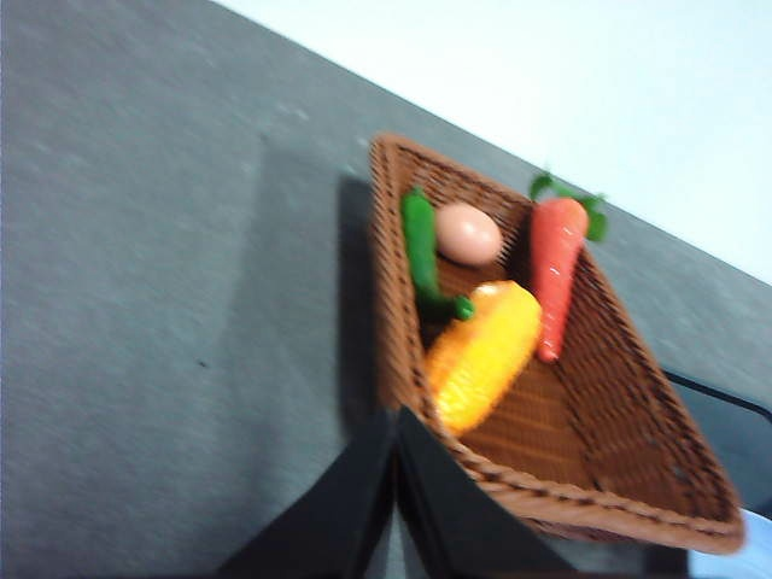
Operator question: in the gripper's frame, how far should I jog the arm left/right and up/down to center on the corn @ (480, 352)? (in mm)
Aligning the claw with the corn @ (480, 352) in gripper coordinates takes 41 mm right and 53 mm down.
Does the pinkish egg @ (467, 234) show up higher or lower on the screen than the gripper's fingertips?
The pinkish egg @ (467, 234) is higher in the shot.
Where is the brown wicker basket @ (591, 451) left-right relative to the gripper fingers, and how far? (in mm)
For the brown wicker basket @ (591, 451): 117 mm right.
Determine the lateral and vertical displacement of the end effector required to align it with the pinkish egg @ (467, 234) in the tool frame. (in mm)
The in-plane displacement from the gripper axis to the pinkish egg @ (467, 234) amounts to 52 mm right and 31 mm down.
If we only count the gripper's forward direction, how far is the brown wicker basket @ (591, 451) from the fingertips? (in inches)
6.7 in forward.
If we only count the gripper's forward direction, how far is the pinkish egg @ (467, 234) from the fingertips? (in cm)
I'd say 28.4 cm.
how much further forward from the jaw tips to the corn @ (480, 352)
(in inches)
About 5.4 in along the axis.
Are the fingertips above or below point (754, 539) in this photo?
In the photo, the fingertips are above point (754, 539).
